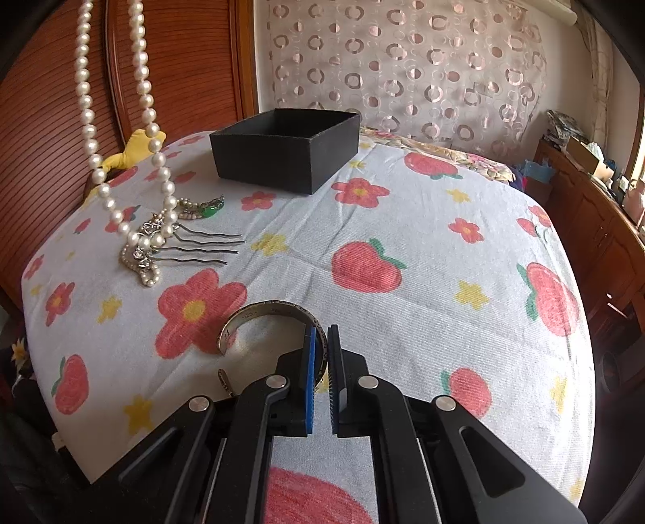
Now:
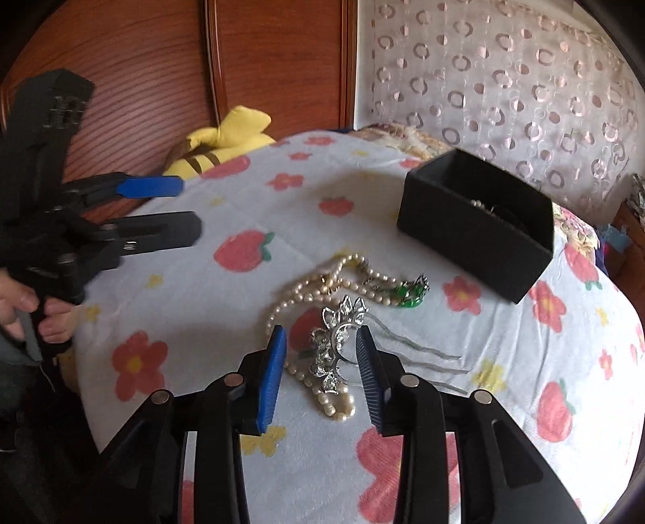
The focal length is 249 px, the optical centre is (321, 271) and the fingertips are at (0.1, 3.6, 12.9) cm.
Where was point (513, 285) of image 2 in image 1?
[298, 179]
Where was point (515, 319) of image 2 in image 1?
[308, 205]
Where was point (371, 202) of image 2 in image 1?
[209, 168]
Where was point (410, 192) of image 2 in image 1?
[216, 145]
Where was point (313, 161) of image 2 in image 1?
[180, 155]
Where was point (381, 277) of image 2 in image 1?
[193, 204]
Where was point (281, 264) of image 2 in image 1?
[140, 219]
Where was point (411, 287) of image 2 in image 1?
[211, 203]
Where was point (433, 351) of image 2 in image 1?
[220, 235]
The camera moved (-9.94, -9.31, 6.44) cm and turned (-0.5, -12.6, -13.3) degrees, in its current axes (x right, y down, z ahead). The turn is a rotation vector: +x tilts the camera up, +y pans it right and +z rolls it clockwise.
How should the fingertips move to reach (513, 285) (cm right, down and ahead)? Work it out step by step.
Match in image 1: (298, 179)
Lens distortion: too large to triangulate
Depth: about 14.7 cm
Right of the camera: about 14.6 cm
Down from the camera: about 1.1 cm
Offset = (right, down, depth) - fingertips = (14.6, 1.1, 14.7) - (0.1, 3.6, 12.9) = (14.5, -2.5, 1.8) cm
Would the fingertips close on that exact spot? no
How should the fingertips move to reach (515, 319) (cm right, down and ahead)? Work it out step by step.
Match in image 1: (308, 205)
Lens distortion: too large to triangulate
Depth: about 14.7 cm
Right of the camera: about 15.1 cm
Down from the camera: about 3.7 cm
Offset = (right, down, depth) - fingertips = (15.1, 3.7, 14.7) - (0.1, 3.6, 12.9) = (15.0, 0.1, 1.8) cm
Would the fingertips close on that exact spot? no
